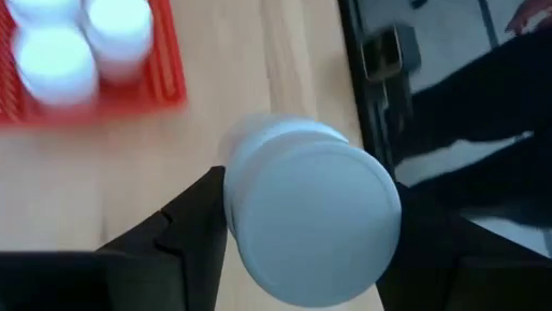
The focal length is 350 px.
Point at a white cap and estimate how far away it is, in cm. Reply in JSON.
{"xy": [54, 56], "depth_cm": 18.6}
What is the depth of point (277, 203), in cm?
7.6
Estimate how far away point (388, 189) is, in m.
0.076
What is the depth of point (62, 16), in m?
0.196
